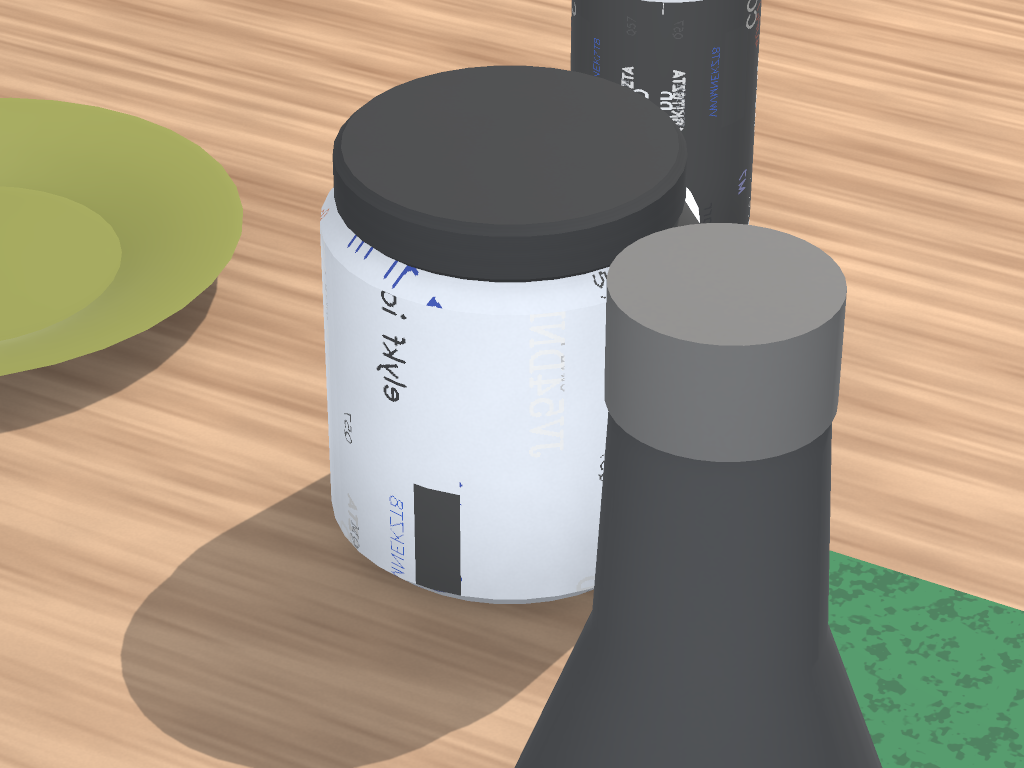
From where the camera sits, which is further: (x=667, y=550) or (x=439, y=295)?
(x=439, y=295)

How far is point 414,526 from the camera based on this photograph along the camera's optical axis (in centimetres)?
65.9

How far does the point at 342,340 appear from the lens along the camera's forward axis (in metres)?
0.650

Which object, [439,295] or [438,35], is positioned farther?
[438,35]

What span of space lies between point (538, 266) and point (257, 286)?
195 millimetres

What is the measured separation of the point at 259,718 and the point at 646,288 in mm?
311

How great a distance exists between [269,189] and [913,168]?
0.649ft

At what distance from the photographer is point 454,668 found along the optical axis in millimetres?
650

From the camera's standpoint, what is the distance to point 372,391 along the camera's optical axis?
646 mm

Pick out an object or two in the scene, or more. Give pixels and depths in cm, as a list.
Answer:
- jar (483,319): 62.1 cm

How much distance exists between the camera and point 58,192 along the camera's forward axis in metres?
0.833

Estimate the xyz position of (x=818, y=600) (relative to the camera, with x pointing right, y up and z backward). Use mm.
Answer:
(40, -28, -365)

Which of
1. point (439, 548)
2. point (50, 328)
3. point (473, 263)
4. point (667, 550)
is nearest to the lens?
point (667, 550)

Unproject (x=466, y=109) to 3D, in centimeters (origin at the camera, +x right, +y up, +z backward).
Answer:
(-1.1, 6.5, -66.0)

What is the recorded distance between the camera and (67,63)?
0.916 metres

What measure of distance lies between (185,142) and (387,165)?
214 mm

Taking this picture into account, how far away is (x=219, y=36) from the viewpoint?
933 mm

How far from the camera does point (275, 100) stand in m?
0.894
